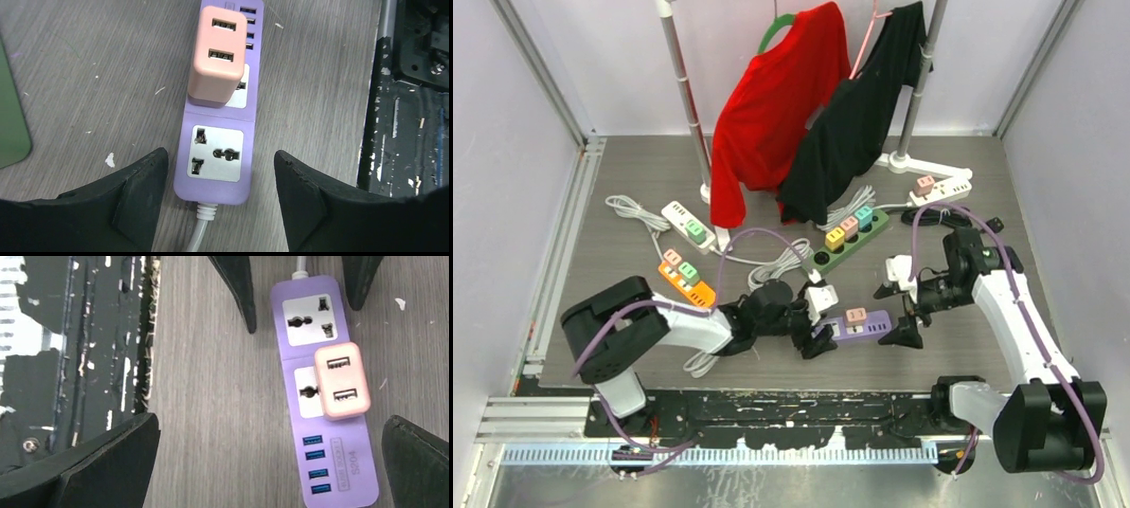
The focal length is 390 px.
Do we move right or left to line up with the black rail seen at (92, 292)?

Left.

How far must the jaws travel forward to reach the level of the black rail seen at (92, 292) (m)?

0.169 m.

